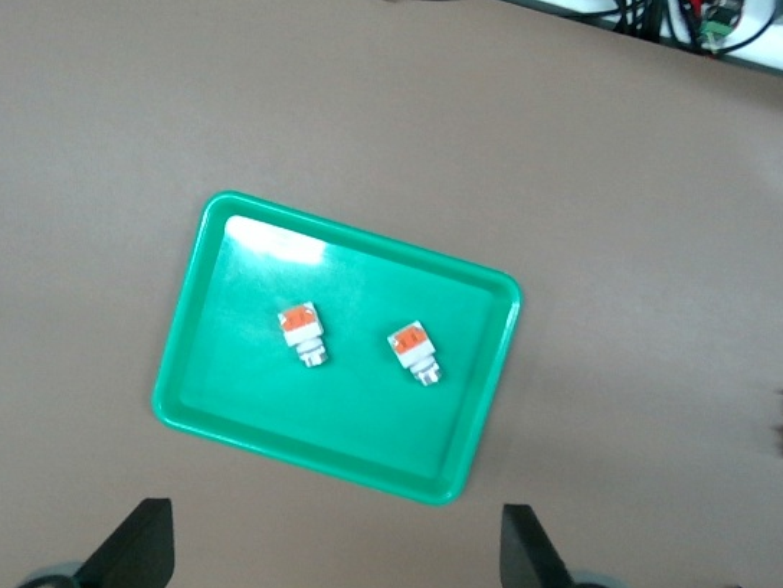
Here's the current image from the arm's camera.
<question>Measure the gap from the fingertips to the green tray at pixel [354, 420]. Report lengths in millimeters. Answer in a sentence.</question>
<answer>That's about 441 mm.</answer>
